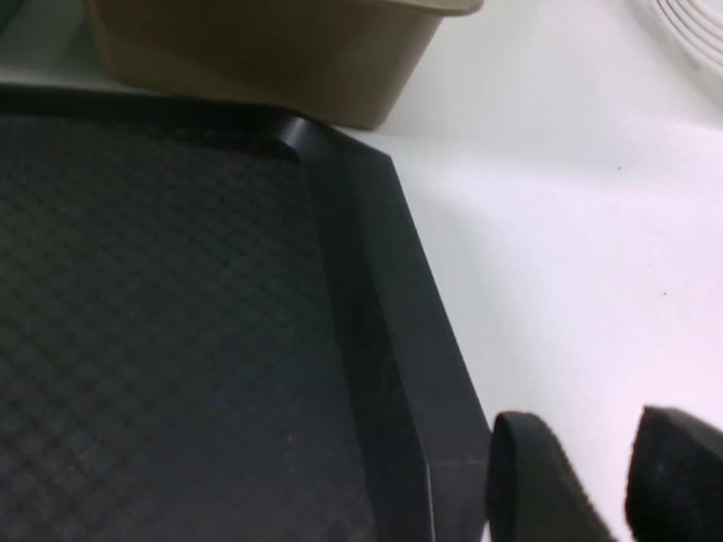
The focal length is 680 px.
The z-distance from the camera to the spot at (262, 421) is 9.1 in.
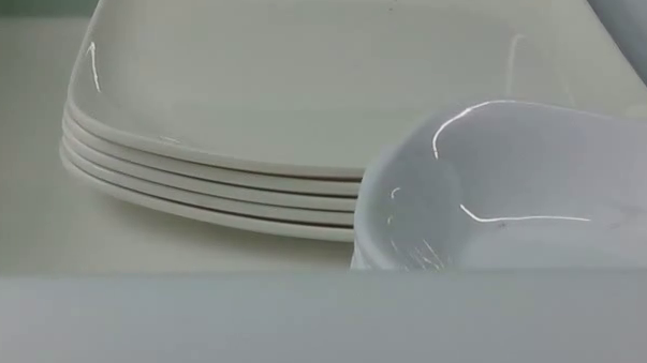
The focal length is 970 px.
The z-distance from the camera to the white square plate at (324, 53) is 19.2 in.
